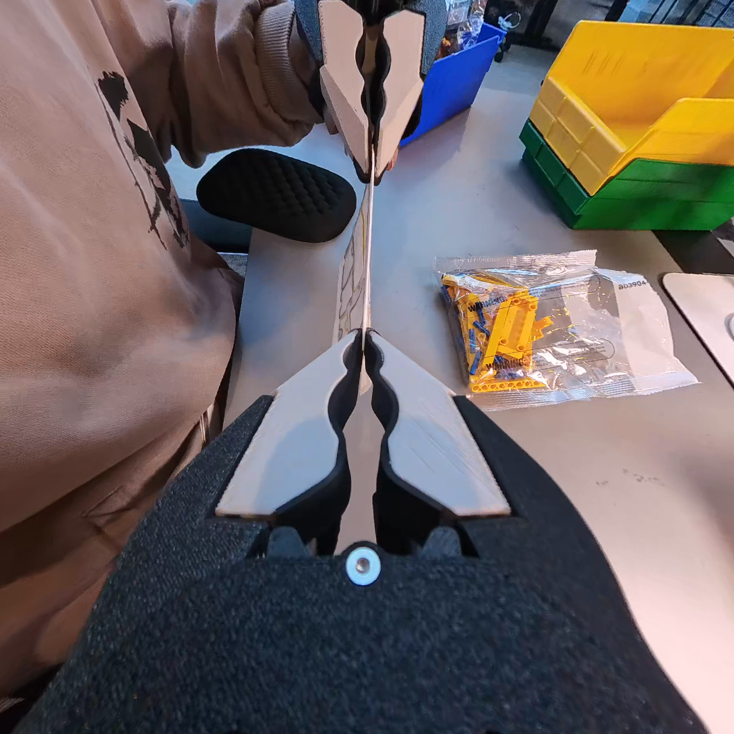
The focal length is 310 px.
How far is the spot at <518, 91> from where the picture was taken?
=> around 251.6 centimeters
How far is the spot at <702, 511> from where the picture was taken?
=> around 26.2 centimeters
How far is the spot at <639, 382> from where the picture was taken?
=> around 27.1 centimeters
